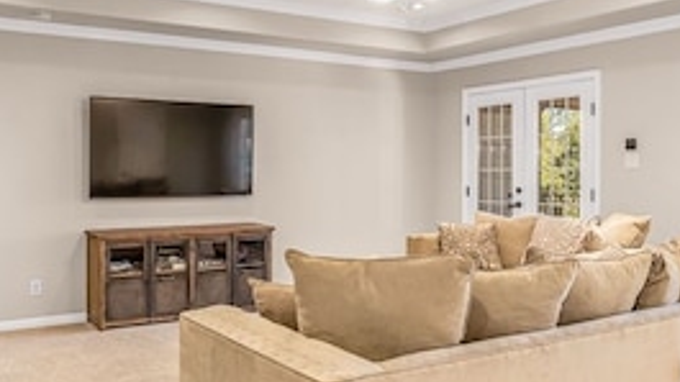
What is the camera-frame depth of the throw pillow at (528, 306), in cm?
240.8
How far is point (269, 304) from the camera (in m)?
2.56
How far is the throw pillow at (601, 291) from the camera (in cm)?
268.8
